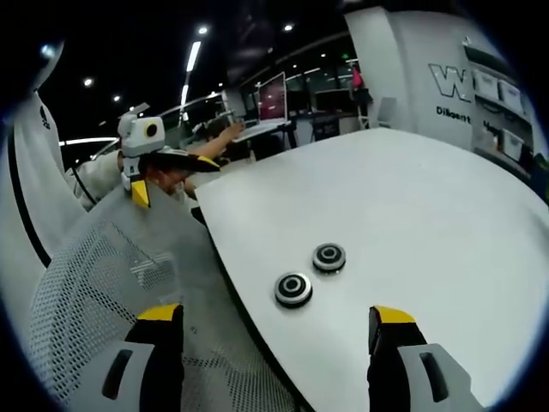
farther item, pixel <208, 93> vs pixel <427, 187>: pixel <208, 93>
shallower of pixel <297, 244> and pixel <334, 311>: pixel <334, 311>
proximity winner pixel <308, 86> vs pixel <387, 232>: pixel <387, 232>
distance camera to pixel <361, 74> (inches): 68.6
